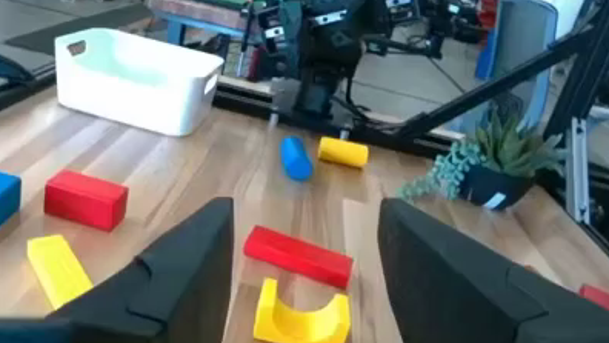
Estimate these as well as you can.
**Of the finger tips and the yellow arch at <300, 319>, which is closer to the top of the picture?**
The finger tips

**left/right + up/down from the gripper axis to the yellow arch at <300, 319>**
Right by 1.1 cm, down by 18.4 cm

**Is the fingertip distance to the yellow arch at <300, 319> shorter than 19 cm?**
No

